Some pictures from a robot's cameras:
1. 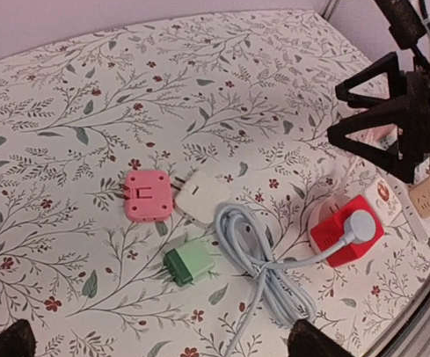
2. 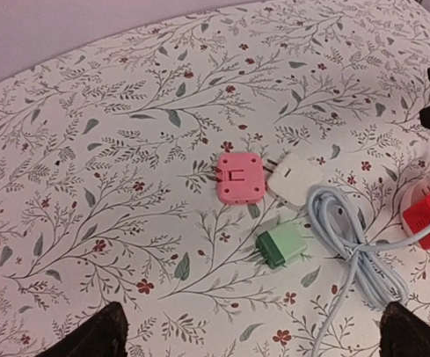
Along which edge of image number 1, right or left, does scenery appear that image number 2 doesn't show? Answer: right
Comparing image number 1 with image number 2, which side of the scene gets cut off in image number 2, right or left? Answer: right
